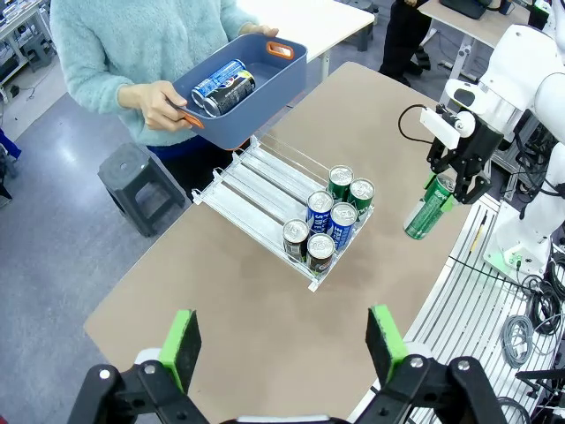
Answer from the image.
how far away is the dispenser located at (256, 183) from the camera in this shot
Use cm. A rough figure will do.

81cm

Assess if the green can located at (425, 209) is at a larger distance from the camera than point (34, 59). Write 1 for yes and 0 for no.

0

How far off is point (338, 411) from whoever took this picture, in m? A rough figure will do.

0.55m

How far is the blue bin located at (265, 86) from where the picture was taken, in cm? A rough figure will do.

60cm

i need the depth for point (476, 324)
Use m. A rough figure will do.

0.74m

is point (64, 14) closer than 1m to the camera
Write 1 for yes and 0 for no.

1

